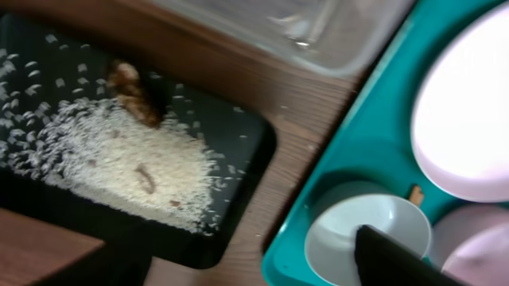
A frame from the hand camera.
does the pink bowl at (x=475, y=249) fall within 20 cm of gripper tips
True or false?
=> false
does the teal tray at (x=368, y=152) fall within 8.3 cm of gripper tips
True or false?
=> false
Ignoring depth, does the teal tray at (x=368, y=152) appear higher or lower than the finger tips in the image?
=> higher
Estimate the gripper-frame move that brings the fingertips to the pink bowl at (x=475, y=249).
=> right: 26.0 cm, down: 17.3 cm, forward: 14.6 cm
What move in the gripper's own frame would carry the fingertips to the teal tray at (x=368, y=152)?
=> right: 11.6 cm, down: 5.1 cm, forward: 16.3 cm
